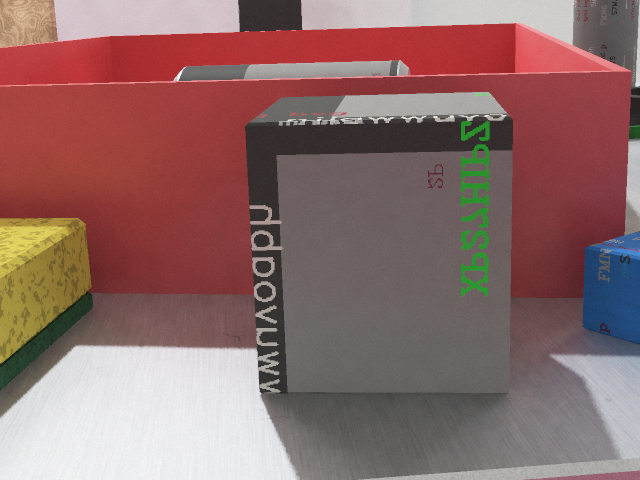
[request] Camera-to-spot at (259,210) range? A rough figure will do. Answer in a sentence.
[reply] Seen from the camera, the spot at (259,210) lies at a depth of 9 in.
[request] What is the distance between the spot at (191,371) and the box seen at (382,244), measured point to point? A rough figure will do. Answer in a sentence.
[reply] Going straight from the spot at (191,371) to the box seen at (382,244) covers 3 in.
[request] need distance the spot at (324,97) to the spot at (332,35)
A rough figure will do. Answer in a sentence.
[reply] Measured point to point, the spot at (324,97) and the spot at (332,35) are 25 in apart.
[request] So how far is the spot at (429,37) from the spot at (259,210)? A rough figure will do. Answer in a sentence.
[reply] The segment joining the spot at (429,37) and the spot at (259,210) has a length of 27 in.
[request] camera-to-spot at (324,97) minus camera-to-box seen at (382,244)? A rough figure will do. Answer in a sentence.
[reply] The depth of the spot at (324,97) exceeds that of the box seen at (382,244) by 2 in.
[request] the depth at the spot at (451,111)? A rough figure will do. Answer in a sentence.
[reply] In this image, the depth of the spot at (451,111) is roughly 9 in.
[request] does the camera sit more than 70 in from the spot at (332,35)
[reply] Nope
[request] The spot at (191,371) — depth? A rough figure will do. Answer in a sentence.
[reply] From the look of it, the spot at (191,371) is 10 in from the camera.
